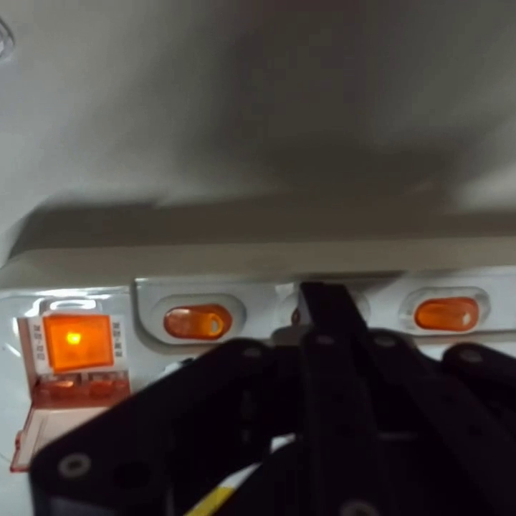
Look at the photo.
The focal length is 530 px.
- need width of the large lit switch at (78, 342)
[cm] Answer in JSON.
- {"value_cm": 2.1}
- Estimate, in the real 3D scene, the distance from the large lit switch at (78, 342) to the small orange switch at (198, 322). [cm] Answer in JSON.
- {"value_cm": 3.8}
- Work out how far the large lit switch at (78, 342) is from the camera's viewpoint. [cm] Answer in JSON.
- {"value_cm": 16.6}
